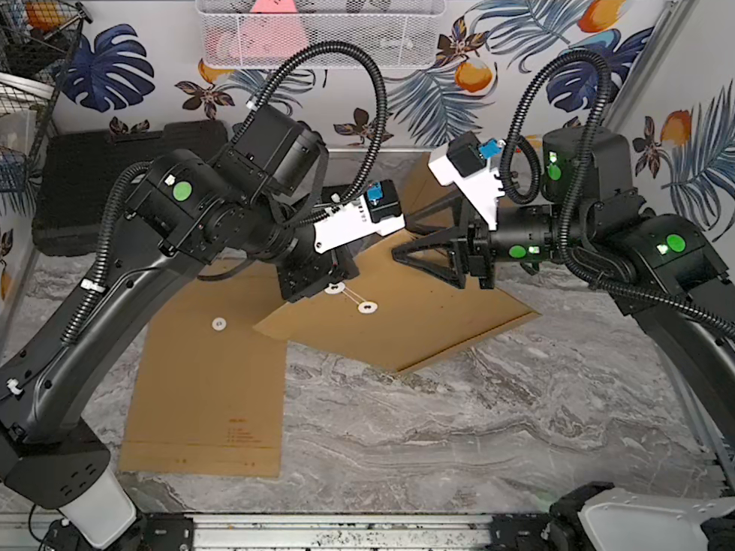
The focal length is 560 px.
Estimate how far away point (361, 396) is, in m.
0.901
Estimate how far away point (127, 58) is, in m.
1.096
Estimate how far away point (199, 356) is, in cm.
93.7
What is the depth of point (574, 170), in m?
0.496
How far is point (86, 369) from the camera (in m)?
0.424
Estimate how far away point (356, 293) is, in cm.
66.4
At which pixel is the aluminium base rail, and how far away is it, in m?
(274, 549), 0.773 m
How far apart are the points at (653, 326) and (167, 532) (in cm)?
65.9
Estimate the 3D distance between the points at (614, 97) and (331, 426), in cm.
87.5
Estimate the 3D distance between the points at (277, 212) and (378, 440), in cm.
51.0
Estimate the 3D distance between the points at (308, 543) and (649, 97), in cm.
103.0
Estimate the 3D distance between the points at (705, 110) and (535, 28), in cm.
31.3
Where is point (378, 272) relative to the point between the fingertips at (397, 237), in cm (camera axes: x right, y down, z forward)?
-2.0, 4.1, 1.5
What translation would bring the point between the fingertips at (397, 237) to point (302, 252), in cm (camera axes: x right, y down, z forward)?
-10.5, 1.1, -8.0
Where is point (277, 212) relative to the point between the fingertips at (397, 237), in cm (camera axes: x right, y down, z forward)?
-12.9, -2.7, -10.5
